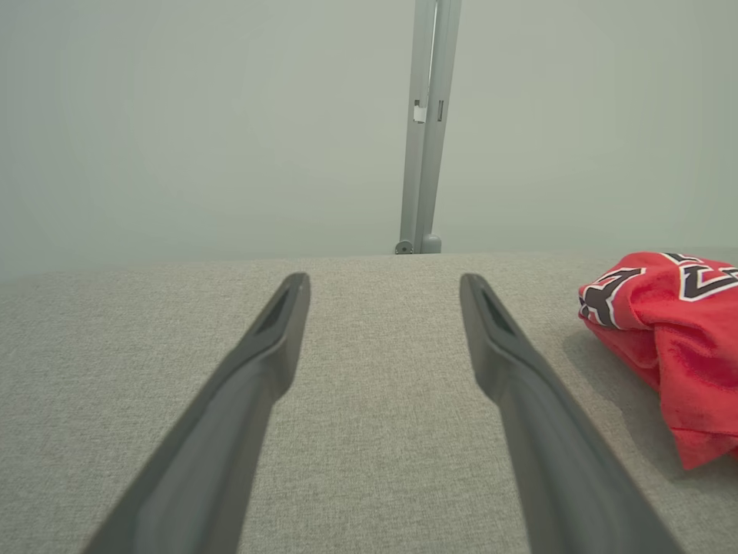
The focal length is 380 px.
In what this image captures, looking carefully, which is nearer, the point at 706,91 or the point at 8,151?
the point at 8,151

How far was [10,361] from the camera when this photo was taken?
0.279 meters

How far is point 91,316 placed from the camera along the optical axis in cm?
32.5

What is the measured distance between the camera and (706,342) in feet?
0.647

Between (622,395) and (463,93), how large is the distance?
543mm

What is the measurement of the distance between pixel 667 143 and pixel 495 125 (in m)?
0.360

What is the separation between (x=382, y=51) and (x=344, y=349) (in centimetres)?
49.6

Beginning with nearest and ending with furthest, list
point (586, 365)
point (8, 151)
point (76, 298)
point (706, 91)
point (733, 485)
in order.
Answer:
point (733, 485), point (586, 365), point (76, 298), point (8, 151), point (706, 91)

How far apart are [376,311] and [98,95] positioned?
568mm

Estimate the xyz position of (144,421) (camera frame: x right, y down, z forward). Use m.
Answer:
(-0.140, 0.090, 0.235)

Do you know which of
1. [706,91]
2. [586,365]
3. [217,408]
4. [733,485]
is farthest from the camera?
[706,91]

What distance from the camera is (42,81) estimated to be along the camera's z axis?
537mm

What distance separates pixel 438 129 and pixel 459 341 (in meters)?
0.474

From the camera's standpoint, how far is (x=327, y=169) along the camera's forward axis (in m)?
0.657

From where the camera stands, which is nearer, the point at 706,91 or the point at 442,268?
the point at 442,268

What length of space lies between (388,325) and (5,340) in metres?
0.314

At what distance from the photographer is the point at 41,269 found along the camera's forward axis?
694 mm

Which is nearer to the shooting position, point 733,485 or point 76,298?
point 733,485

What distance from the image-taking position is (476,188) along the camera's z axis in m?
0.721

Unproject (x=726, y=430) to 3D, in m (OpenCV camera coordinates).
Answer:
(0.183, 0.079, 0.184)

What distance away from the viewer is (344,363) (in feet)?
0.915

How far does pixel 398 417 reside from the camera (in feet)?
0.792

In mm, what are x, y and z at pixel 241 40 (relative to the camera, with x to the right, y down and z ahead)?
(-190, -352, 542)
